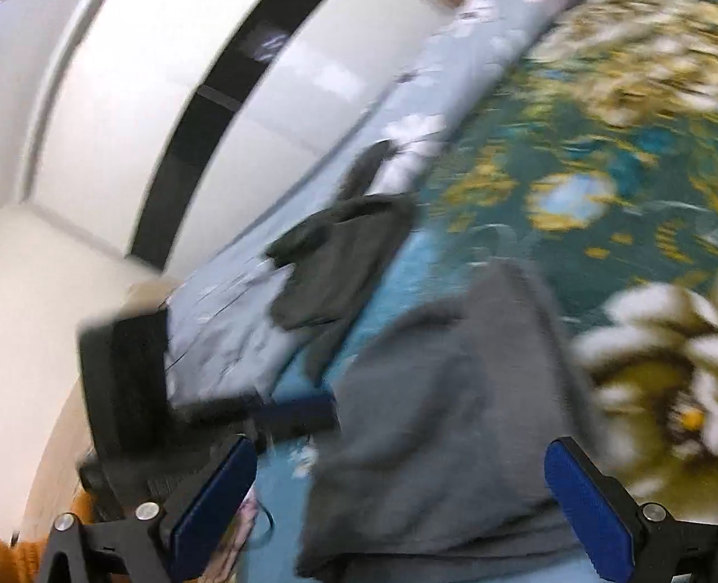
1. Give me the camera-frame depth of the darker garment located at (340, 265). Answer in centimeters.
about 55.0 centimeters
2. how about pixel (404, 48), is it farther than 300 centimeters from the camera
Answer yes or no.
no
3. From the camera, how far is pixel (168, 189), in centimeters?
about 164.4 centimeters
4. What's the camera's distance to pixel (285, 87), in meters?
about 1.450 meters
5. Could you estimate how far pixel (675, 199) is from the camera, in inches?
about 5.6 inches
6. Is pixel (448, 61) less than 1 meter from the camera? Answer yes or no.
yes
